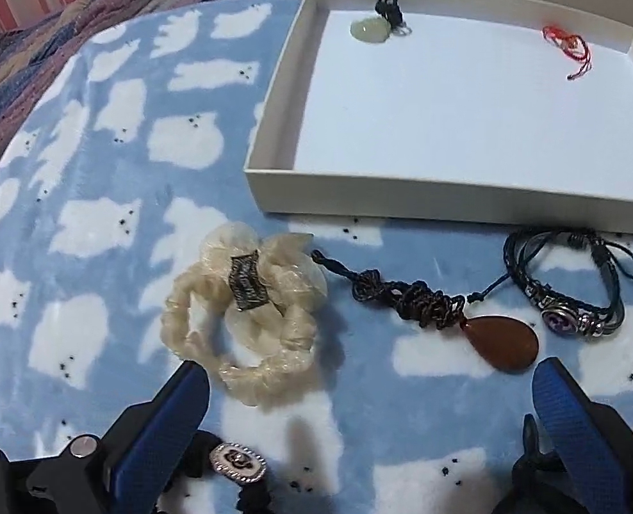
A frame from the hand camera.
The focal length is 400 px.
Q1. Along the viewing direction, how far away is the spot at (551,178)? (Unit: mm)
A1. I'd estimate 207 mm.

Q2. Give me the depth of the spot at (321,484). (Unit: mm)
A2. Its depth is about 146 mm.

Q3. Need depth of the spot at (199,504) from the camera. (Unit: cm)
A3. About 14.4 cm.

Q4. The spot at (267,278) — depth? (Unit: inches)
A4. Its depth is about 6.6 in.

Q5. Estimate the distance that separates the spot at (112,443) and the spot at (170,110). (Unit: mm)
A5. approx 249 mm

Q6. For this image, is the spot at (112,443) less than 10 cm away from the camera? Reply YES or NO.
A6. YES

